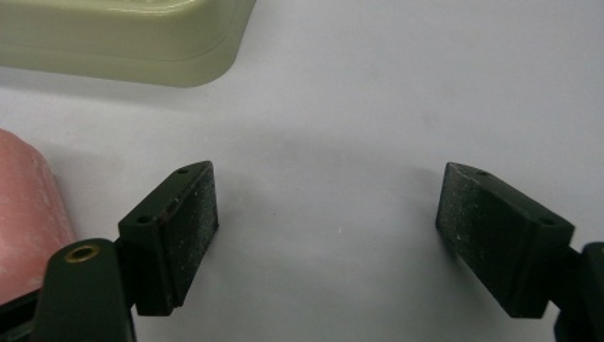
please estimate depth for the soap at pixel (23, 220)
A) 26.1 centimeters
B) 14.2 centimeters
C) 7.8 centimeters
C)
Which one is more in the foreground, the dish at pixel (130, 37) or the spot at (503, 292)?
A) the spot at (503, 292)
B) the dish at pixel (130, 37)
A)
I'd like to know the distance between the dish at pixel (130, 37) and the soap at pixel (23, 220).
A) 26.8 centimeters
B) 13.7 centimeters
C) 7.1 centimeters
C)
